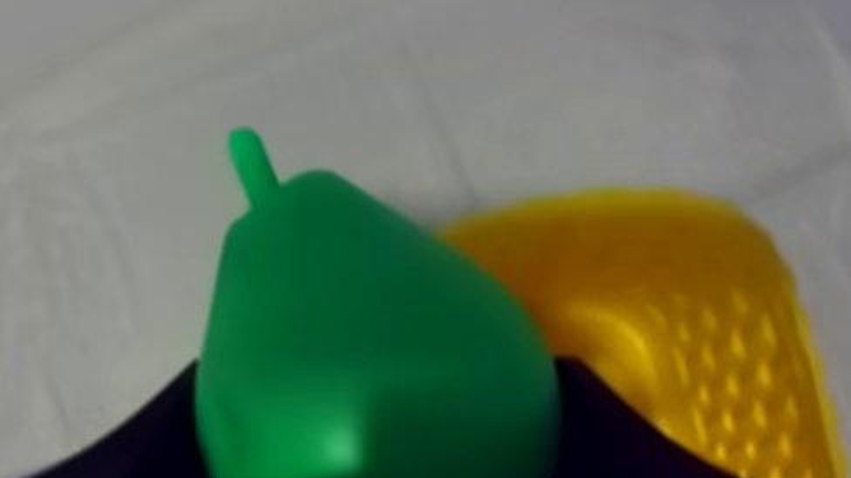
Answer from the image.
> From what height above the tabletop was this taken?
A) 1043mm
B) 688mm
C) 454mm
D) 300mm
D) 300mm
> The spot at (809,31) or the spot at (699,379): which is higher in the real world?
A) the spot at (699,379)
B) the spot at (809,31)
A) the spot at (699,379)
